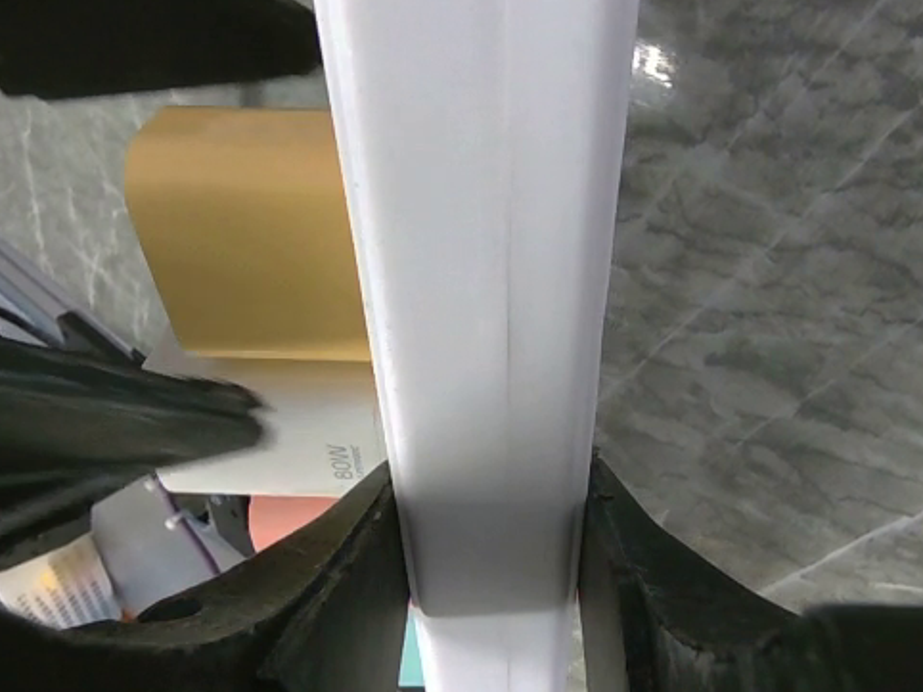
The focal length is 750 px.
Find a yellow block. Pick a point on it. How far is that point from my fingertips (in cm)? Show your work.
Where the fingertips would meet: at (495, 471), depth ≈ 14.9 cm
Yellow block: at (232, 190), depth ≈ 11.2 cm
Forward = object depth - fingertip depth = 11.2 - 14.9 = -3.7 cm
Right of the fingertips ≈ -3.8 cm
Down from the fingertips ≈ -4.6 cm
Total distance = √(forward² + right² + down²) = √((-3.7)² + (-3.8)² + (-4.6)²) = 7.0 cm
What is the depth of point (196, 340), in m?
0.132
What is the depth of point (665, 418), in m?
0.228
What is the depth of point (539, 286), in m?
0.089
